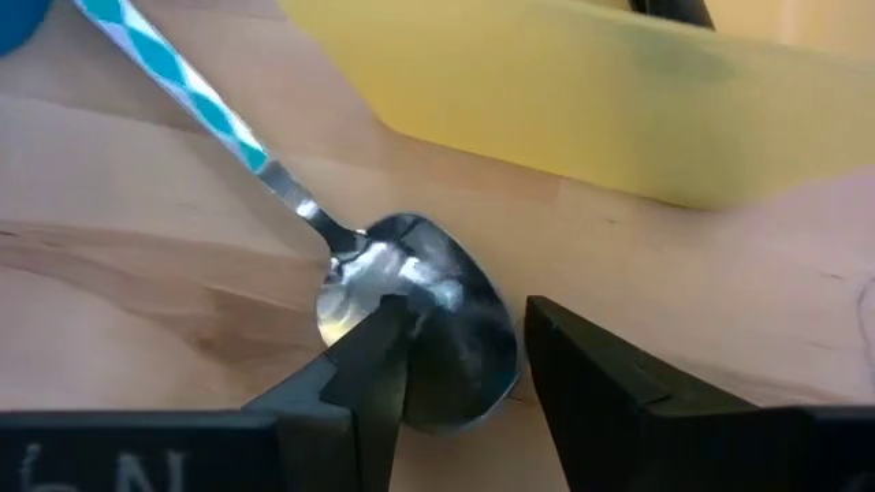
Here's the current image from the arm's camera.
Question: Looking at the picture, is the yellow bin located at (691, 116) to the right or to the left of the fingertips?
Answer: right

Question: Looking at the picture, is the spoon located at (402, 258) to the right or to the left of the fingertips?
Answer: left

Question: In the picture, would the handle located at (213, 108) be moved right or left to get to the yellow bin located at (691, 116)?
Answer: right

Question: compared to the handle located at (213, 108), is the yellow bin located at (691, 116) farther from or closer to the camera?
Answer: closer

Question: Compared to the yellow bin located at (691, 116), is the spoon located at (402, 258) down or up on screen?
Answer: down

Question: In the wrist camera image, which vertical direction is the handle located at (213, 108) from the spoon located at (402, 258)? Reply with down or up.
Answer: up

